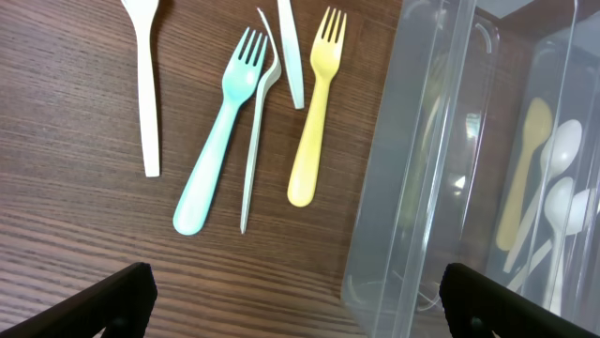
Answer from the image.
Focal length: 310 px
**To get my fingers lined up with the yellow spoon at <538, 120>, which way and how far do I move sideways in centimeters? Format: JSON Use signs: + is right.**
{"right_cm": 24.5}

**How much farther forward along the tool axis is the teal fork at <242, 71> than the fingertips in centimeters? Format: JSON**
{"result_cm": 16.9}

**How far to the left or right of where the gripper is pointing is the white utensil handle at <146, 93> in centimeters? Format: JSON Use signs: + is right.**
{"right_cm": -10.9}

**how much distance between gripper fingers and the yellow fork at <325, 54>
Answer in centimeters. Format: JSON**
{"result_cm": 20.1}

